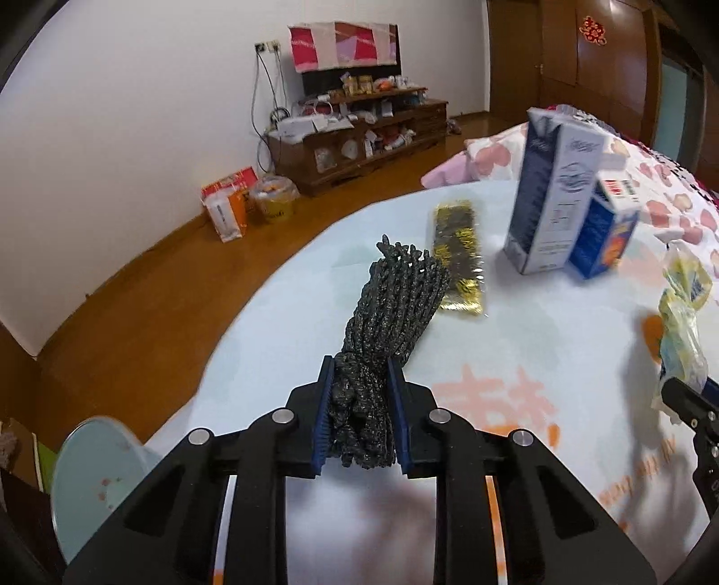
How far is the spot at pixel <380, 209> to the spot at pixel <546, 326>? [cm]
18.8 centimetres.

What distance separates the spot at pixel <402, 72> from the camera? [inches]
75.1 inches.

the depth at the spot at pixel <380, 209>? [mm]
270 millimetres.

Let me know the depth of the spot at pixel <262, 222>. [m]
1.495 metres.

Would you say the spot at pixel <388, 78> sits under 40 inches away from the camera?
No.

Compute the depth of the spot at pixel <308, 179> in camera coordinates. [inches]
59.9 inches.

